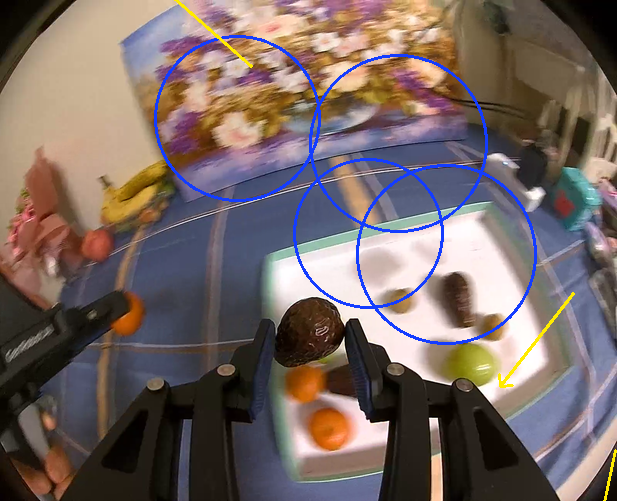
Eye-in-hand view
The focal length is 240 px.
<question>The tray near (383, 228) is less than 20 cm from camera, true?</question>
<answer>nope</answer>
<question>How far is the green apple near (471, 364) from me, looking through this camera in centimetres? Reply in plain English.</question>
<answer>Roughly 14.2 cm.</answer>
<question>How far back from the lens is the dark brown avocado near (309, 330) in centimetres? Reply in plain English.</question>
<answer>It's roughly 11.0 cm from the lens.</answer>
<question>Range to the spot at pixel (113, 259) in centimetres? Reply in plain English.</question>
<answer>The spot at pixel (113, 259) sits about 39.0 cm away.</answer>
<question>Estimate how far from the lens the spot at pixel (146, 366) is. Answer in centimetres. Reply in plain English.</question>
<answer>23.8 cm.</answer>
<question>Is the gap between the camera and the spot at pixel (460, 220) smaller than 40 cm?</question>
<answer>yep</answer>
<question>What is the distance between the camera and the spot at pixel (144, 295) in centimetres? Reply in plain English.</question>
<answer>Roughly 30.6 cm.</answer>
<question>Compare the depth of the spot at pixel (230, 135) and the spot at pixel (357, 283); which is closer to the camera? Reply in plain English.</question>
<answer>It's the spot at pixel (357, 283).</answer>
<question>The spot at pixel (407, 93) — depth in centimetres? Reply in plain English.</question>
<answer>Close to 30.2 cm.</answer>
